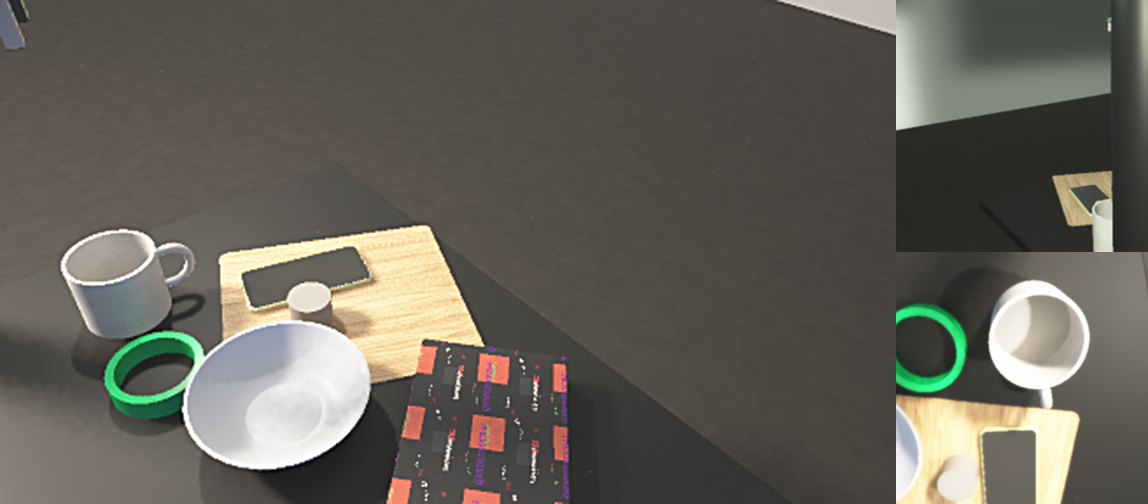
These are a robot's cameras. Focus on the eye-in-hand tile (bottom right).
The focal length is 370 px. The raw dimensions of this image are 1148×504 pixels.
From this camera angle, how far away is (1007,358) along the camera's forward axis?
0.401 m

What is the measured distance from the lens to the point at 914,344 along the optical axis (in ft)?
1.358

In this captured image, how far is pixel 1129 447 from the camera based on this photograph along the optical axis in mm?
475

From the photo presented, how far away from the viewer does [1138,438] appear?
1.544 feet

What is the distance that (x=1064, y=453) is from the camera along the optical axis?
1.541 ft

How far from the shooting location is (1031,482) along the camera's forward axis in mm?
473

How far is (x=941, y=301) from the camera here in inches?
15.77
